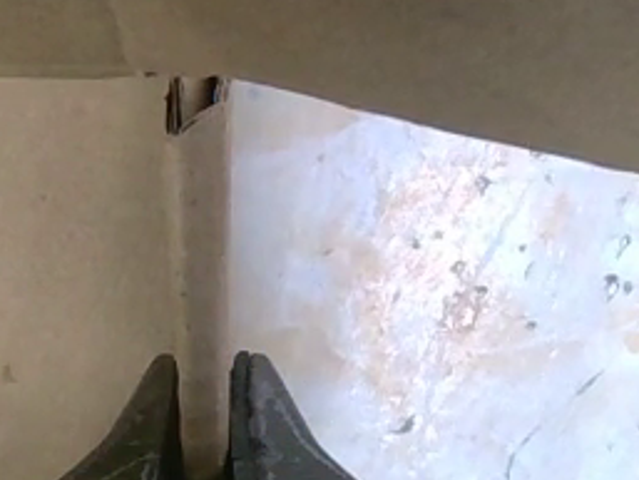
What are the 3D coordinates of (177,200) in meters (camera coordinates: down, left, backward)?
(-0.006, 0.020, -0.151)

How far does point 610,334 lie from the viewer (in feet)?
0.62

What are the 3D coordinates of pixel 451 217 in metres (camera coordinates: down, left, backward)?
(-0.004, -0.022, -0.181)

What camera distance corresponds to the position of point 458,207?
0.593 ft

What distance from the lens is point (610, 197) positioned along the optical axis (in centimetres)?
18.3

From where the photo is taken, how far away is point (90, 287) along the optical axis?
0.15 m

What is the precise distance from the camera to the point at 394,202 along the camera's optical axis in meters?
0.18

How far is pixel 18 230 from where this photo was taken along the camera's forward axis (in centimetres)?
14.9

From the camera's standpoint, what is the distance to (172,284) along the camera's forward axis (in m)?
0.15

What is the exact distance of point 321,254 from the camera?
0.18 meters

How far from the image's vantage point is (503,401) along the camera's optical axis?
0.19 metres

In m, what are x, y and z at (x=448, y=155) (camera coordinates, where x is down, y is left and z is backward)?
(-0.014, -0.021, -0.179)
